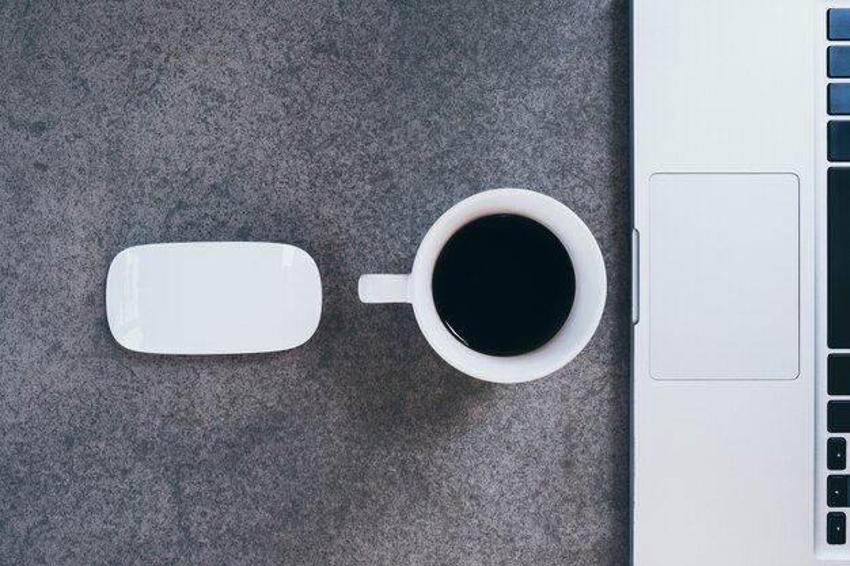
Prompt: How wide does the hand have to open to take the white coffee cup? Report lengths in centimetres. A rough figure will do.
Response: approx. 12 cm

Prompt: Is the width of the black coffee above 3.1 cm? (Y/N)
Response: Y

